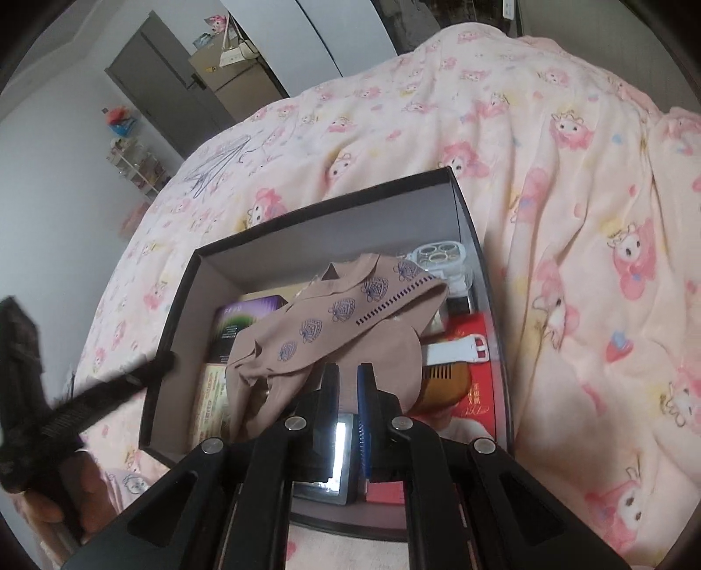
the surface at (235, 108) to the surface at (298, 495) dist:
227 centimetres
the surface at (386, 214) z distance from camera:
23 centimetres
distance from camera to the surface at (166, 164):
207 centimetres
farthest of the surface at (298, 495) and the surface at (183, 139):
the surface at (183, 139)
